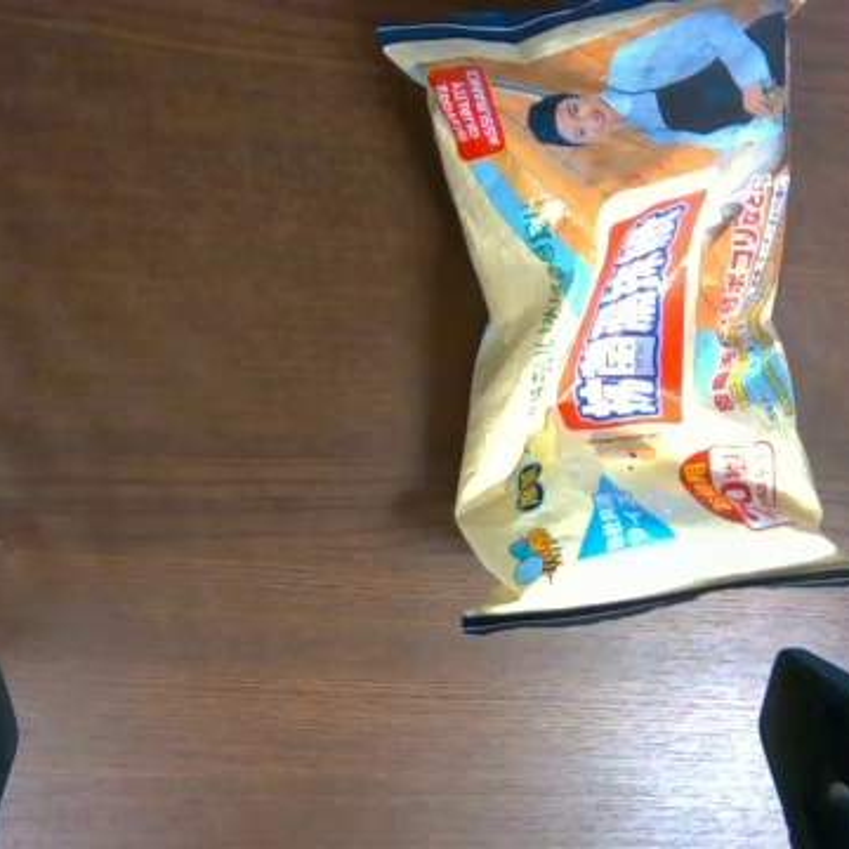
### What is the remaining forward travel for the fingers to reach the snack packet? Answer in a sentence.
That'd be 17.3 cm.

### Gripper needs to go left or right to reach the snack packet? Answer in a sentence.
It's right for the snack packet.

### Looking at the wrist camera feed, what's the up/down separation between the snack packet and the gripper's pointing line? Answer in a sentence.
You need 5.8 cm up.

